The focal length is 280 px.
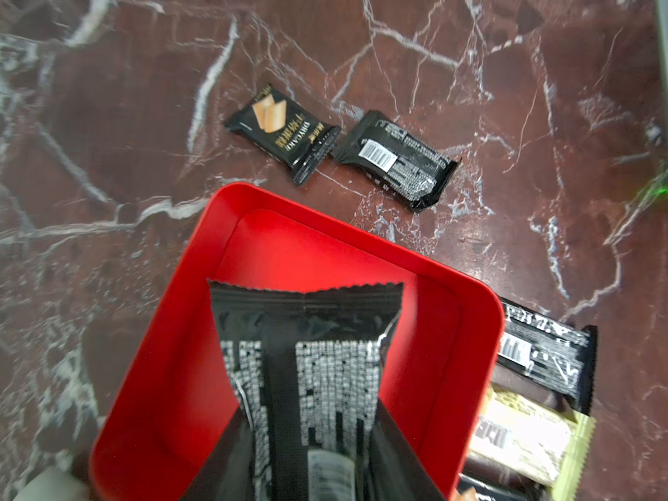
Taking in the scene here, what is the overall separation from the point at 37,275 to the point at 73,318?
0.052m

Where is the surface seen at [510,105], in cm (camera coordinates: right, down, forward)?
(14.4, -11.3, 24.6)

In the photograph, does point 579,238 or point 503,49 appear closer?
point 579,238

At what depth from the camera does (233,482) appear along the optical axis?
6.1 cm

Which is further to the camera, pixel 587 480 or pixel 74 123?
pixel 74 123

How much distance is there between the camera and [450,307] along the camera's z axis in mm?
216

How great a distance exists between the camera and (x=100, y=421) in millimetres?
202

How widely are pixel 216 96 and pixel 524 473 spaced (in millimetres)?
353

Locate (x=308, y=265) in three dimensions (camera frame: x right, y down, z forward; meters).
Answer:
(-0.021, 0.011, 0.220)

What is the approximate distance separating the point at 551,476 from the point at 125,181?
0.375 metres

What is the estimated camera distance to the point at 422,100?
247 millimetres

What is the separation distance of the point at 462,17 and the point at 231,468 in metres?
0.338

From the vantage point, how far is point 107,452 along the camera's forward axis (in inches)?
6.27

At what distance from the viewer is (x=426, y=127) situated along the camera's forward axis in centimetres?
24.3

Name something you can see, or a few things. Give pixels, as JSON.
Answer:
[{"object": "black cookie packet", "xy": [306, 347]}]

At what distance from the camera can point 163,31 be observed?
25.8 cm

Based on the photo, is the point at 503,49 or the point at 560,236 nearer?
the point at 560,236

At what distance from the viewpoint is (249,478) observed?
0.233 feet
